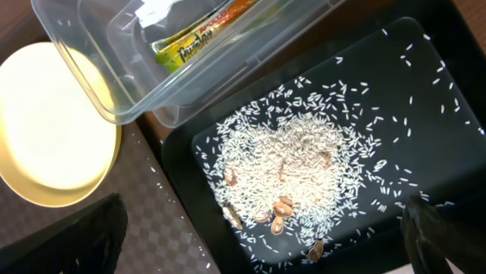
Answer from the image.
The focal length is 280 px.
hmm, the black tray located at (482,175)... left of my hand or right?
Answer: Right, no doubt.
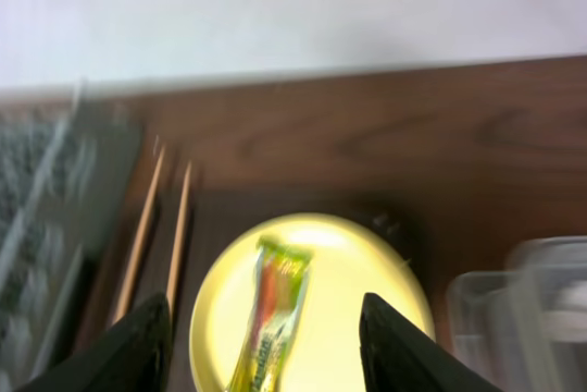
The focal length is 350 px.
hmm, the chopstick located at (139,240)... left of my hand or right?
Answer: Left, no doubt.
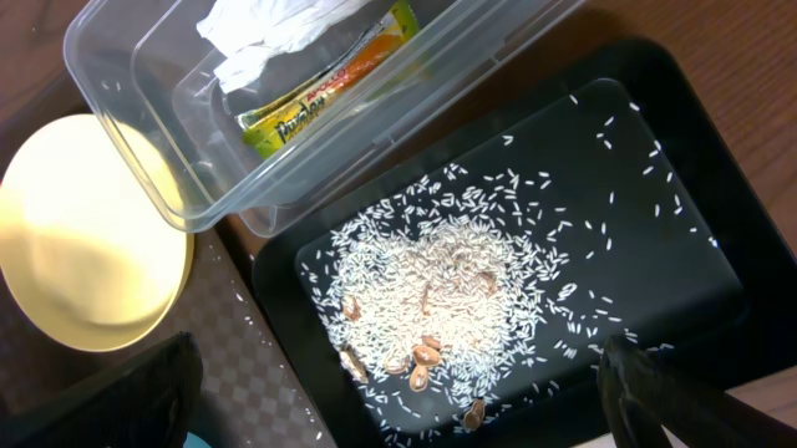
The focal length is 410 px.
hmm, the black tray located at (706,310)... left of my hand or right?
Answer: Right, no doubt.
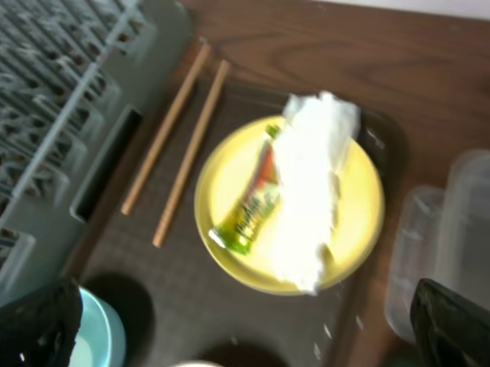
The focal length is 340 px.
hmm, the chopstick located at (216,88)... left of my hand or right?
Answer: Left, no doubt.
